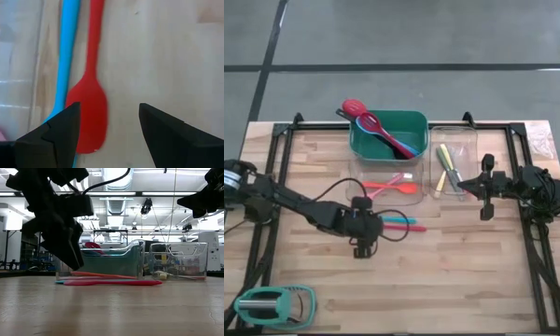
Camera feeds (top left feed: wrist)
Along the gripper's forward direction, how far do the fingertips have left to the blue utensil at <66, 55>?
Roughly 6.1 cm.
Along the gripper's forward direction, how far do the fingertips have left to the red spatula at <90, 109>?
Roughly 3.5 cm.
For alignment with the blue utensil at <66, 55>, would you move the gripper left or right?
That's left.
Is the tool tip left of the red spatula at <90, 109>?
Nope.
